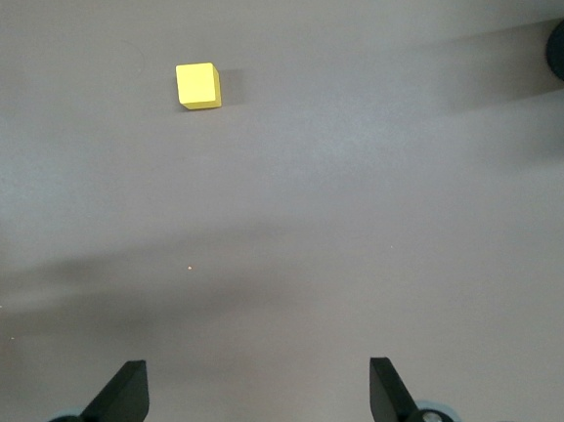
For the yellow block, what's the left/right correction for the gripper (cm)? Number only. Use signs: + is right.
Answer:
-9.9
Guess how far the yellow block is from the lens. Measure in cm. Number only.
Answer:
49.8
